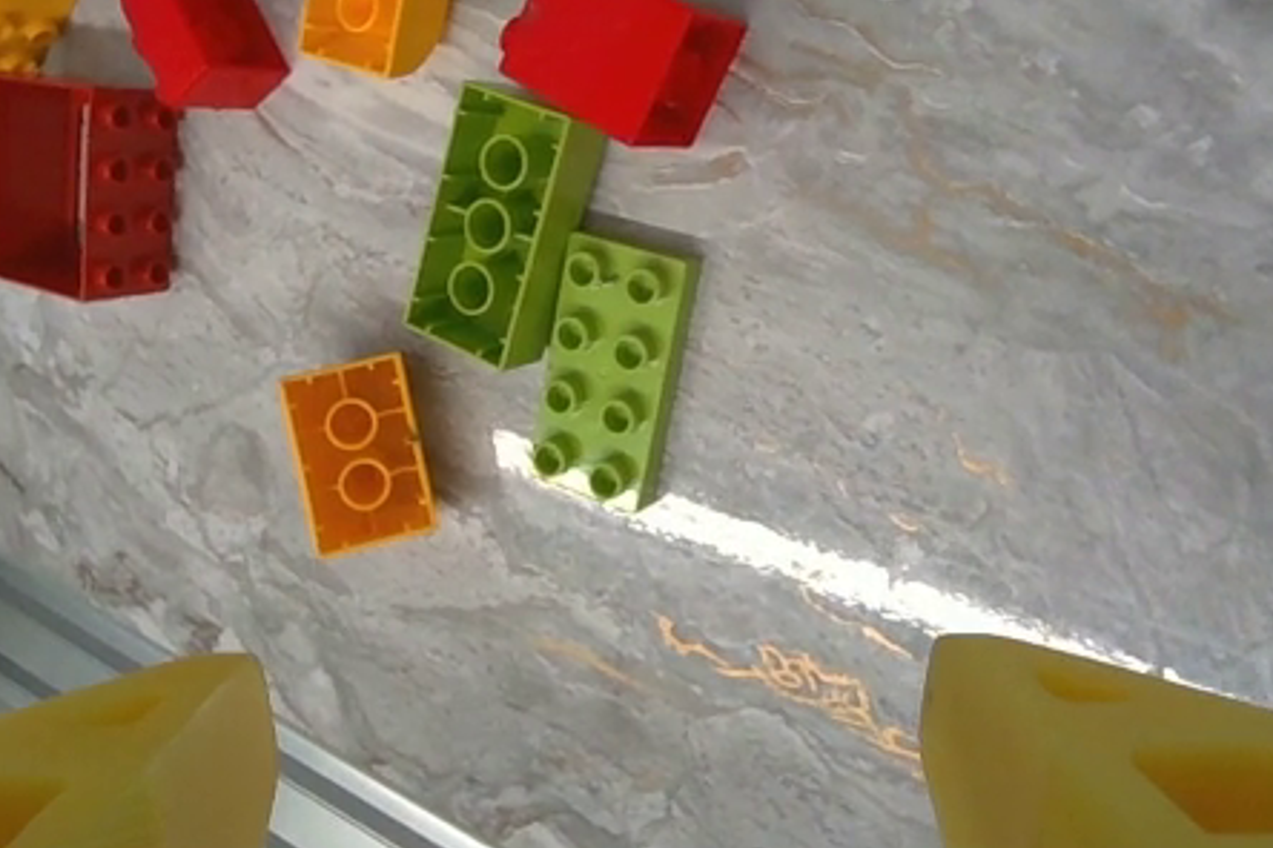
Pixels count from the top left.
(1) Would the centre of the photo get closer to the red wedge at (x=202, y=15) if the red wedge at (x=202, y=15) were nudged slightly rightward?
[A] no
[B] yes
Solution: B
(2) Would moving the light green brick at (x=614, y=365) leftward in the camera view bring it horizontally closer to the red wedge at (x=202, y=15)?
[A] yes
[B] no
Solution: A
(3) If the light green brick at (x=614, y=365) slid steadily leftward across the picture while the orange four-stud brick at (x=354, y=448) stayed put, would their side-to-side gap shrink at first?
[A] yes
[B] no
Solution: A
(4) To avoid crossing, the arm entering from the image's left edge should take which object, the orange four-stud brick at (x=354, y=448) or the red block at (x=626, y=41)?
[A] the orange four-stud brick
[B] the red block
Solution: A
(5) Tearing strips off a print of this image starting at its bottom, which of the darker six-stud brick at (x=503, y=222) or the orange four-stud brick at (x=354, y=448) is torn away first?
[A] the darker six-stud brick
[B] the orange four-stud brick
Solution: B
